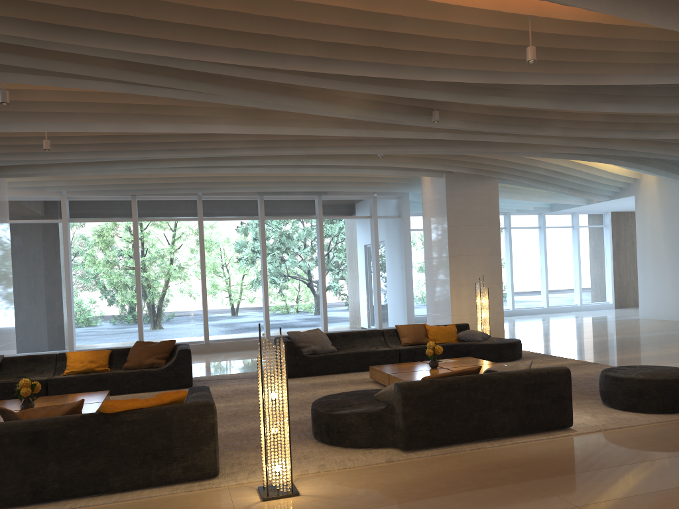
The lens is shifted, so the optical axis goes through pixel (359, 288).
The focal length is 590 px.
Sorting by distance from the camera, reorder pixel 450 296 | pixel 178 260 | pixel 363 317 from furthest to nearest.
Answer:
1. pixel 363 317
2. pixel 178 260
3. pixel 450 296

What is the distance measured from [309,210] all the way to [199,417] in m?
10.1

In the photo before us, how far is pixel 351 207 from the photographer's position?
14.4 meters

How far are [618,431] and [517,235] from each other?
51.2ft

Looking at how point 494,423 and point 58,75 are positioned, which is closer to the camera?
point 494,423

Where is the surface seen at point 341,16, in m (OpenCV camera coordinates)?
(-0.17, -2.44, 5.27)

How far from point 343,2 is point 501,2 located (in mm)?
1545

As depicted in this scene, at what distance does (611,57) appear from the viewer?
6.30 m

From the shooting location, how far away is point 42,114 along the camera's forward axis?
7.22 meters

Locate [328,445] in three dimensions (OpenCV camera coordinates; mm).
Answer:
(-277, 1385, 5198)

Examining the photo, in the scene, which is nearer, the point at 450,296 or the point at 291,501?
the point at 291,501

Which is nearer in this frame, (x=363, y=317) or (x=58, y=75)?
(x=58, y=75)

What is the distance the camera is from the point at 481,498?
151 inches

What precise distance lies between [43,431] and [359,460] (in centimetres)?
231

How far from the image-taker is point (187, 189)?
1265 centimetres

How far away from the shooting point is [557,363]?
9191 mm

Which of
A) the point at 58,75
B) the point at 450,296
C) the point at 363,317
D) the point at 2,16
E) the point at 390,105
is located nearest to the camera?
the point at 2,16

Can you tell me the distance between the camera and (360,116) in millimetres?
7489

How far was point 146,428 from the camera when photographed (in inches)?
167

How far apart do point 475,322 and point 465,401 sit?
7.63 metres

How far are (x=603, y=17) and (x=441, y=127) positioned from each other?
261cm

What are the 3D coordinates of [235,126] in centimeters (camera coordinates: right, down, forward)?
(-167, -217, 788)

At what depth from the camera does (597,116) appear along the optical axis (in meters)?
8.78
